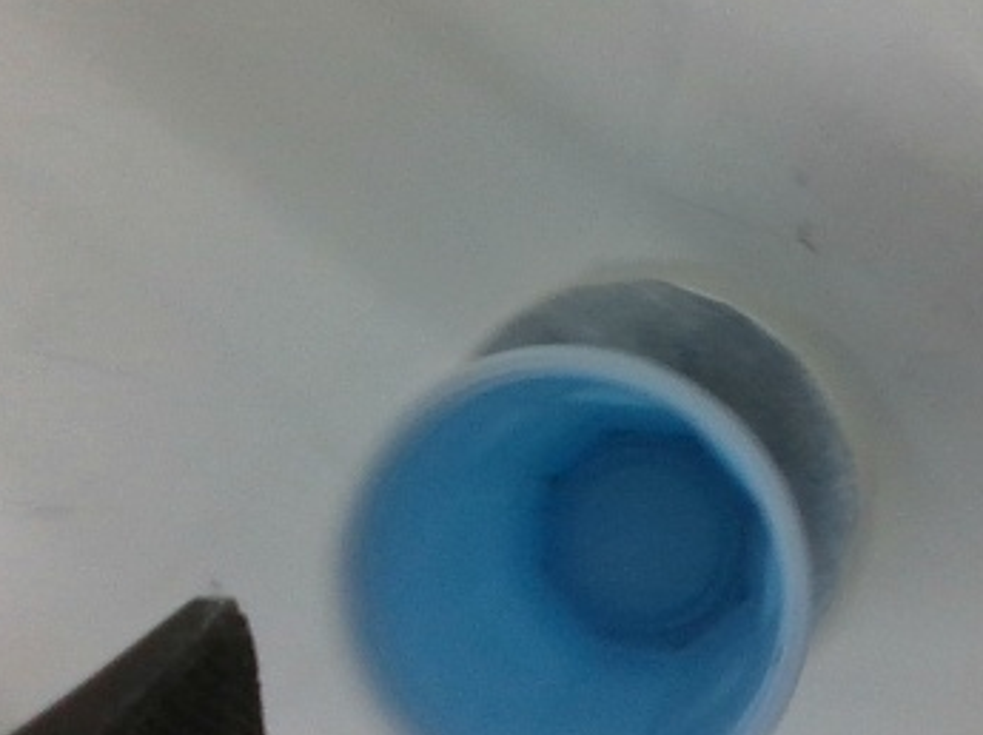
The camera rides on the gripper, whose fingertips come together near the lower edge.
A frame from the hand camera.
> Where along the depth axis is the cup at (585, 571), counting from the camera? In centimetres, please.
25.1
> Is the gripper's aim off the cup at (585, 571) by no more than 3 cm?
no
